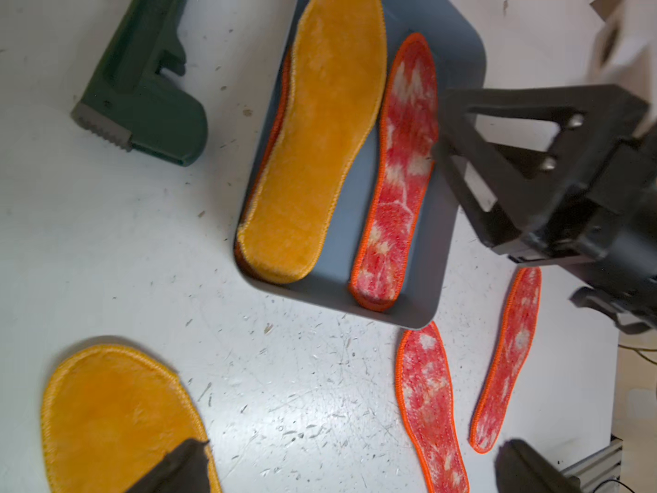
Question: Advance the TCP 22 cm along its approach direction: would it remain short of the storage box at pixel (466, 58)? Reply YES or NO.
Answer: YES

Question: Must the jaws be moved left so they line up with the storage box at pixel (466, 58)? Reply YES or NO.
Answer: NO

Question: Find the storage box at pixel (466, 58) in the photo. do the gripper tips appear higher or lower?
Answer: lower

